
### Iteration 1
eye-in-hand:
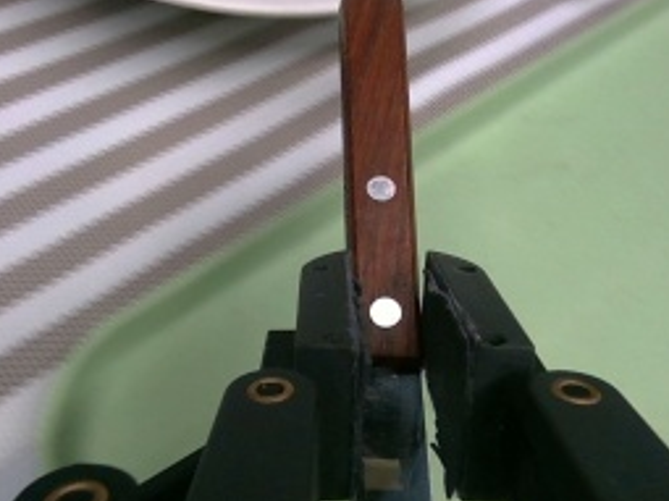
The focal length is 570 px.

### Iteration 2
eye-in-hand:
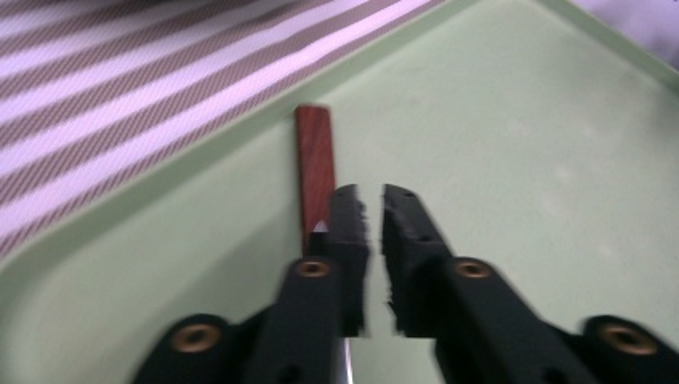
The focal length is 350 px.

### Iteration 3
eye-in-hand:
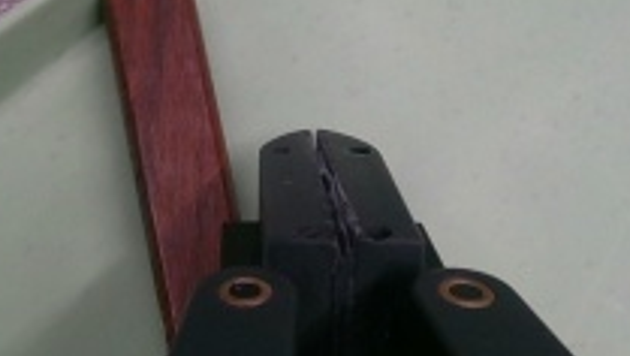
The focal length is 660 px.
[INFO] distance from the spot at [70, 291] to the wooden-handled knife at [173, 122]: 3.3cm.
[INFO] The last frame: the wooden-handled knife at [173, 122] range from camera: 11.1cm.
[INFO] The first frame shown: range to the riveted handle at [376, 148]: 10.4cm.
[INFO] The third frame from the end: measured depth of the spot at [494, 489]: 7.6cm.
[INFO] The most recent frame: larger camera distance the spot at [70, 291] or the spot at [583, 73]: The spot at [583, 73].
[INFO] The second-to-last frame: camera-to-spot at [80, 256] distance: 11.8cm.
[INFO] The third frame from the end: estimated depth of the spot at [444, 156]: 20.9cm.
